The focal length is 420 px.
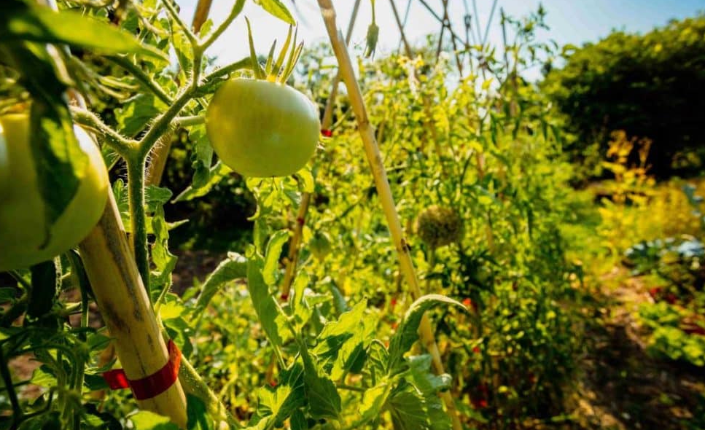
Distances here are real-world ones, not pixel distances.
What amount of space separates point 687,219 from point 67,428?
410 cm

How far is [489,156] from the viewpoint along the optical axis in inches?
61.3

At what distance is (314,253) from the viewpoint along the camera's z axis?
4.16ft

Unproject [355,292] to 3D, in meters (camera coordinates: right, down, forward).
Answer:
(0.01, 0.28, 1.49)

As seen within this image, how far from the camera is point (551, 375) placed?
67.4 inches

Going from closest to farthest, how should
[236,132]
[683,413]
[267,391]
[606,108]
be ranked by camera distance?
[236,132] → [267,391] → [683,413] → [606,108]

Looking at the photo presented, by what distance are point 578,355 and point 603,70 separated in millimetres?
10309

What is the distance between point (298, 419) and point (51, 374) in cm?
25

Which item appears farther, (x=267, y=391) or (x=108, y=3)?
(x=267, y=391)

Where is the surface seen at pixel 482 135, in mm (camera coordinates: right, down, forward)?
(338, -208, 1091)

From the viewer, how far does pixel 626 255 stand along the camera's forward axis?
3.23 m

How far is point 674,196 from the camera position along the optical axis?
142 inches

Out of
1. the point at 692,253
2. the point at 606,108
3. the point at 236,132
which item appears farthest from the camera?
the point at 606,108

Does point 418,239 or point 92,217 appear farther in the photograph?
point 418,239

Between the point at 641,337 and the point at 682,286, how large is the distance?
19.5 inches

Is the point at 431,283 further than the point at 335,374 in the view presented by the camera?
Yes

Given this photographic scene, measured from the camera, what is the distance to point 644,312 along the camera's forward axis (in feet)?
8.03

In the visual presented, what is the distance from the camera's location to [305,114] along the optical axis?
0.33m

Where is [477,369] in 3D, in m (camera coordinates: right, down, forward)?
(0.48, 0.59, 1.59)

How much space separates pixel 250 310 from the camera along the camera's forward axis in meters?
1.63

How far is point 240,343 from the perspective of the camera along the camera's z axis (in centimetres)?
144

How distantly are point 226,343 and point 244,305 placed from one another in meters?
0.28

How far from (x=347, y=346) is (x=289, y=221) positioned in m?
1.16
